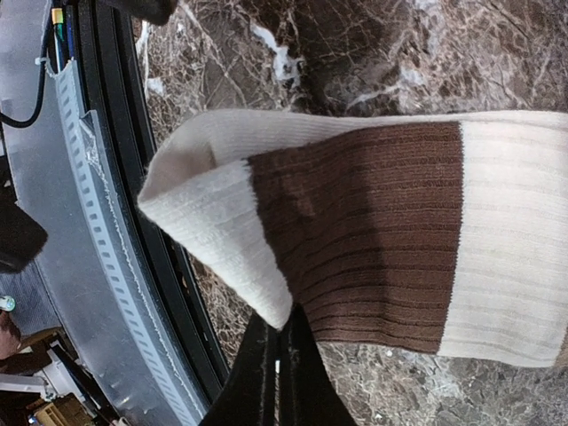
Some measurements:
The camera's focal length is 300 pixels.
Figure out whether the point at (509, 363) or the point at (90, 218) is nearer the camera.
A. the point at (509, 363)
B. the point at (90, 218)
A
Can you estimate how far the point at (90, 218) is from the point at (232, 221)?
A. 0.693 meters
B. 0.215 meters
C. 0.120 meters
D. 0.386 meters
B
Tell me how far into the scene the point at (272, 343) sits, measured from the camera.
A. 0.032 meters
B. 0.064 meters
B
